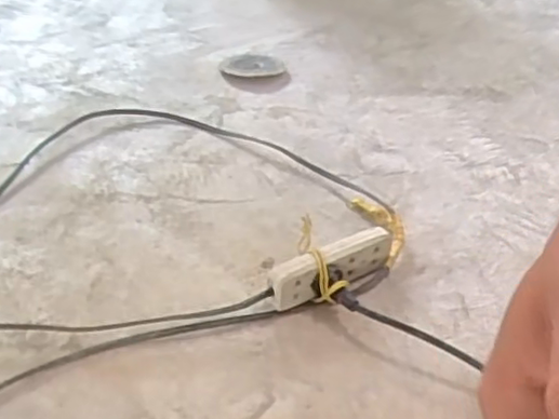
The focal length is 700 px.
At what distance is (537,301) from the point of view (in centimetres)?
22.9

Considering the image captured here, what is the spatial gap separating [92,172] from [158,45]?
0.364 m

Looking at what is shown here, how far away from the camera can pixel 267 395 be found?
23.47 inches

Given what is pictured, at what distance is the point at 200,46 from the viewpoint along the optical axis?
1.126 m

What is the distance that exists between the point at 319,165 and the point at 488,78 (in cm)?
41.2

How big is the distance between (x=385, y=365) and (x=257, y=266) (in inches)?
6.74

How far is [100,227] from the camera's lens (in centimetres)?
75.2

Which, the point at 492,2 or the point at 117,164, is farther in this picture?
the point at 492,2

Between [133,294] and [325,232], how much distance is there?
22.8cm

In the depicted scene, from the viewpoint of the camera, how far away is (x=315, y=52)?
1.164 m

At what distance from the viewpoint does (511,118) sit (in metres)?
1.026

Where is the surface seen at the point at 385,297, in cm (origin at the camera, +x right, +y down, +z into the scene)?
(10.5, 8.7, 70.0)

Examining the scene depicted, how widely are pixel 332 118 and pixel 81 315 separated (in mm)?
478

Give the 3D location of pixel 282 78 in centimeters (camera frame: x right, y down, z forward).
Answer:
(0.5, -20.1, 106.0)

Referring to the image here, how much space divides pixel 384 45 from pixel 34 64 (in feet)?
1.882

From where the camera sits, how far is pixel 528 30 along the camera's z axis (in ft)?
4.259

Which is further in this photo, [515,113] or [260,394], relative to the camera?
[515,113]

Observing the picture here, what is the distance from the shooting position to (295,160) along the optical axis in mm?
873

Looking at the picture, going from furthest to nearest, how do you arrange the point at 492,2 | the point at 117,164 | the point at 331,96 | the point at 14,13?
the point at 492,2 → the point at 14,13 → the point at 331,96 → the point at 117,164

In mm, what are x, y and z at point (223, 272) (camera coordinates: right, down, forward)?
(-57, 64, 710)

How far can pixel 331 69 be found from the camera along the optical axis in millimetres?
1103

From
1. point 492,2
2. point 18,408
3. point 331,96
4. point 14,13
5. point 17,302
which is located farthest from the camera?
point 492,2

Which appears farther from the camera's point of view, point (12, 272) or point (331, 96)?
point (331, 96)
